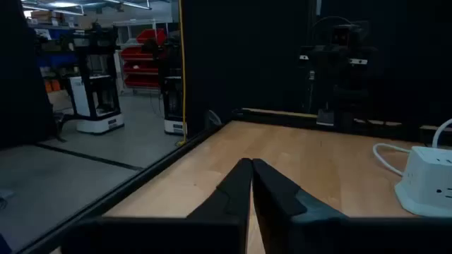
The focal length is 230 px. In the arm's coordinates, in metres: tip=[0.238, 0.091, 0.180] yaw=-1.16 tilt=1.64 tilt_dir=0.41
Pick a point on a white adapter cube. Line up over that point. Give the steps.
White adapter cube: pixel (424, 186)
Where the gripper would land: below the picture
Error right in the picture ≈ 0.291 m
Error up in the picture ≈ 0.207 m
Picture right, in the arm's axes = (cos(yaw), sin(yaw)) = (cos(-1.16), sin(-1.16)) = (0.399, -0.917)
Picture up, in the arm's axes = (-sin(yaw), cos(yaw)) = (0.917, 0.399)
Move = error right × picture right + error up × picture up = 0.291 × (0.399, -0.917) + 0.207 × (0.917, 0.399) = (0.306, -0.184) m
Target = tip + move = (0.238, 0.091) + (0.306, -0.184) = (0.544, -0.093) m
Distance to move = √(0.306² + (-0.184)²) = 0.357 m
Lined up already (within 0.02 m)? 0.357 ≥ 0.02, so no
